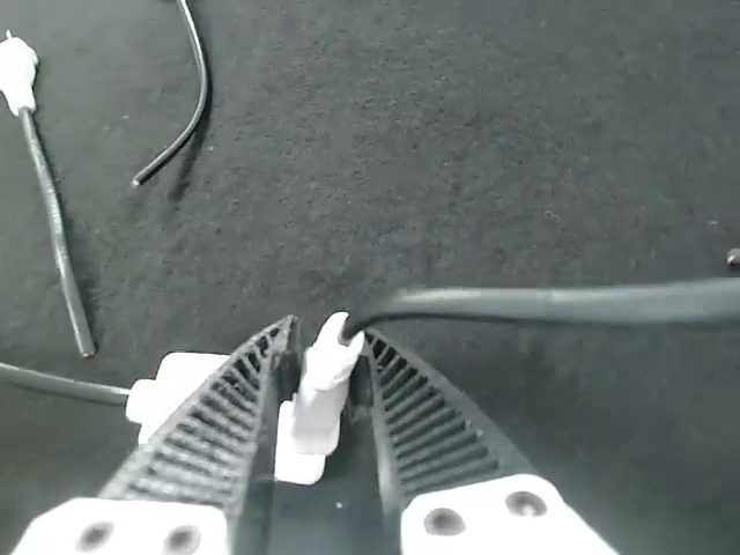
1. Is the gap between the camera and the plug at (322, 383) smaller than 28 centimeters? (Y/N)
Y.
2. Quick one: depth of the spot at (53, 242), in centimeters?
19.6 centimeters.
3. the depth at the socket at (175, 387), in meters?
0.148 meters.
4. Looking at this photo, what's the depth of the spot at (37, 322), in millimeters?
187 millimeters.
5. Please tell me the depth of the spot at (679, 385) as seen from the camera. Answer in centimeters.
14.5 centimeters.
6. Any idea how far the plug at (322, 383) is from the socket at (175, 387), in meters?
0.053 meters.
